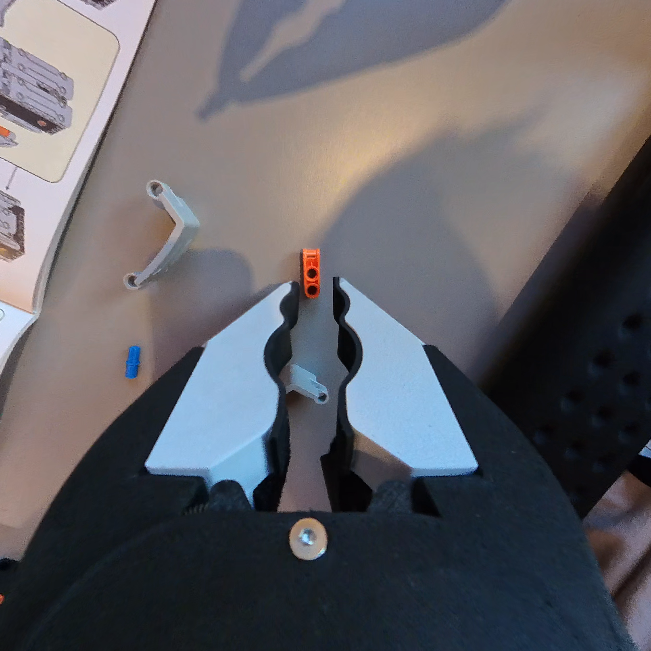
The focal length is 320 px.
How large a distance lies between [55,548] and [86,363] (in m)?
0.13

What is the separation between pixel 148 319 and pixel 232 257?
0.05 metres

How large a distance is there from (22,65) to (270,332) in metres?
0.15

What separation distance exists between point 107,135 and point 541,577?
194mm

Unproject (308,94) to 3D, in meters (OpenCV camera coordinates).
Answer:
(-0.008, -0.103, 0.138)

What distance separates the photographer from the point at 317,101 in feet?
0.46

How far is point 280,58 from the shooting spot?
0.13m

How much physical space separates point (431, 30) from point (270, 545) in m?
0.19

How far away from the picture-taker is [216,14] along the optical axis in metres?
0.13

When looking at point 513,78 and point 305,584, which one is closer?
point 305,584

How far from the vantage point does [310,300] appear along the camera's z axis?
0.16 metres

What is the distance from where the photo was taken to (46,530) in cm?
5.5

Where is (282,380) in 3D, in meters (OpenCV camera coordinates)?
(-0.021, 0.026, 0.162)

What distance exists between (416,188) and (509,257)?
2.41 inches

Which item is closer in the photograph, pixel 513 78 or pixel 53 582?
pixel 53 582

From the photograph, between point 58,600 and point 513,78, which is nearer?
point 58,600

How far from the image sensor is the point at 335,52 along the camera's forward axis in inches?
5.31

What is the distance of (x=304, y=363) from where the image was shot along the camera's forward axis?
173mm

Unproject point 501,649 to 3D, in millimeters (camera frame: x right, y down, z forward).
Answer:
(22, 40, 42)

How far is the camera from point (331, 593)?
0.05 metres

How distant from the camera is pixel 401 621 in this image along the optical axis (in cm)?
4.4
